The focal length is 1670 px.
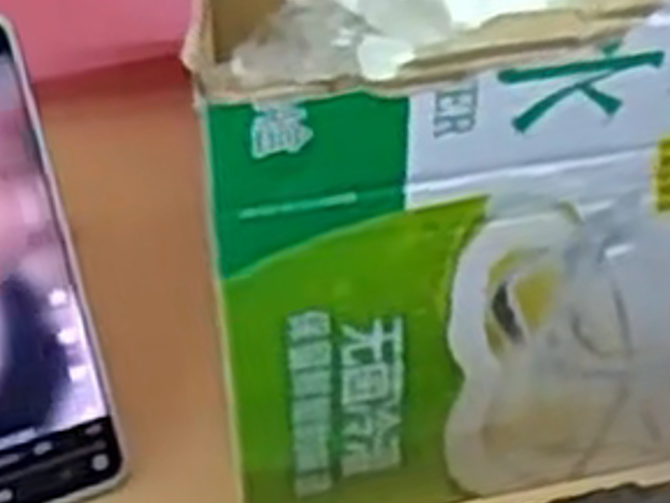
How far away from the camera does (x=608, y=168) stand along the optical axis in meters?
0.47

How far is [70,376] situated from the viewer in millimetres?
580

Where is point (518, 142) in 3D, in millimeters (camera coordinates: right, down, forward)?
(50, -30, 457)

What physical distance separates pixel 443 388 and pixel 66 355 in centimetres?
13.1

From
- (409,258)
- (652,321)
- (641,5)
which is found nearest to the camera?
(641,5)

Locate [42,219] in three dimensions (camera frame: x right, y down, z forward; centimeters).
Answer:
(-9.5, -1.1, 56.3)

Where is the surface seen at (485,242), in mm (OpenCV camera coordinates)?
(44, -3, 486)

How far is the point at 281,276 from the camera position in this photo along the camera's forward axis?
476 mm

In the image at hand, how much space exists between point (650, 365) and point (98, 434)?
191 mm

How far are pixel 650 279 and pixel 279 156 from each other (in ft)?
0.45

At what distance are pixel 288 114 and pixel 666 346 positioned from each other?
0.578 ft

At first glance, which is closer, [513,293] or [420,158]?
[420,158]

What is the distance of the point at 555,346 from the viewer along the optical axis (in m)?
0.53

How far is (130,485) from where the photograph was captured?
0.60m

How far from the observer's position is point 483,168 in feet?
1.52

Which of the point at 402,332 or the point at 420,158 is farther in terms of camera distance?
the point at 402,332

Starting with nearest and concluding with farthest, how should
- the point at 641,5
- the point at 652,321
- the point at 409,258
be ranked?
the point at 641,5 < the point at 409,258 < the point at 652,321

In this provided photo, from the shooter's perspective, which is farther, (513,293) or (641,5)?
(513,293)

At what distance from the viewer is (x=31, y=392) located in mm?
578

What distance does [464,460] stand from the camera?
56.5 centimetres

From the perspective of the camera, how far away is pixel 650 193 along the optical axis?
1.585 feet

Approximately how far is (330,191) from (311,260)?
1.10 inches

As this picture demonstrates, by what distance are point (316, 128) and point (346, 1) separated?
0.412 ft
